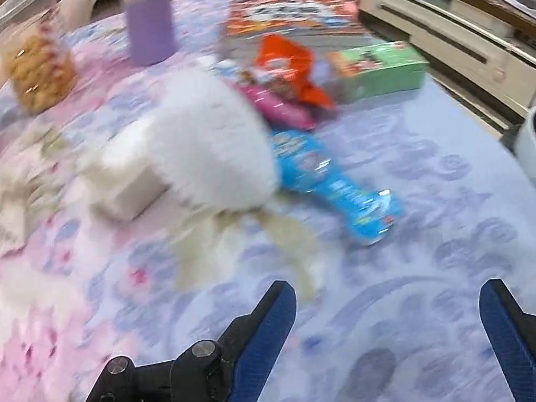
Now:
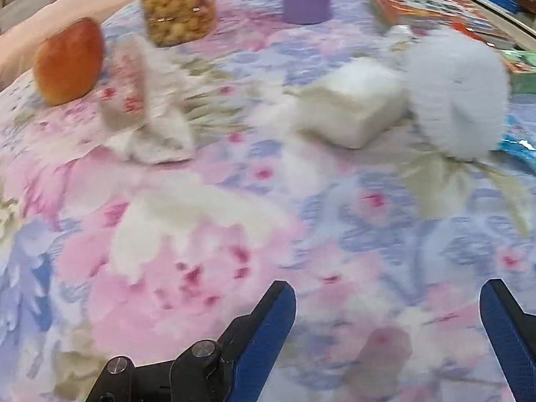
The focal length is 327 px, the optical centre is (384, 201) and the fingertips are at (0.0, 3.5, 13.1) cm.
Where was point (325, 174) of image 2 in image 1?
[104, 252]
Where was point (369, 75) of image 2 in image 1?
[131, 141]
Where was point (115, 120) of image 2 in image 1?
out of view
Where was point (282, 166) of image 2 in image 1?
[77, 247]
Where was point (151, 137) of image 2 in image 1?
out of view
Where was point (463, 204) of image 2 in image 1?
[231, 267]
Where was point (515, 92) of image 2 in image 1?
[356, 98]
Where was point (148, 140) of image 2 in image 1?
out of view
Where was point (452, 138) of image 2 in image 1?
[206, 193]
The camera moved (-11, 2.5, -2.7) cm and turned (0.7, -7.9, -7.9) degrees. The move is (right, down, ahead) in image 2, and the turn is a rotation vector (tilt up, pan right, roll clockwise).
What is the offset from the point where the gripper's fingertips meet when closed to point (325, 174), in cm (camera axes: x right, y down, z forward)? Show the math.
In image 1: (104, 252)
Lens distortion: too large to triangulate
Depth by eye ≈ 18.3 cm
Right of the camera = (x − centre x) × depth / focal length = (325 − 384) × 18.3 / 327 = -3.3 cm
Down from the camera = (y − centre y) × depth / focal length = (174 − 201) × 18.3 / 327 = -1.5 cm
From the fingertips = (right, down, depth) − fingertips = (-3.3, -1.5, 18.3) − (0.0, 3.5, 13.1) = (-3.3, -5.0, 5.2) cm
Between the fingers? no
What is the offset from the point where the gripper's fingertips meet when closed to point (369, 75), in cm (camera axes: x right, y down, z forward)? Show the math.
In image 1: (131, 141)
Lens distortion: too large to triangulate
Depth by eye ≈ 20.7 cm
Right of the camera ≈ -1.0 cm
Down from the camera ≈ -8.4 cm
From the fingertips = (right, down, depth) − fingertips = (-1.0, -8.4, 20.7) − (0.0, 3.5, 13.1) = (-1.0, -11.9, 7.6) cm
Between the fingers? no
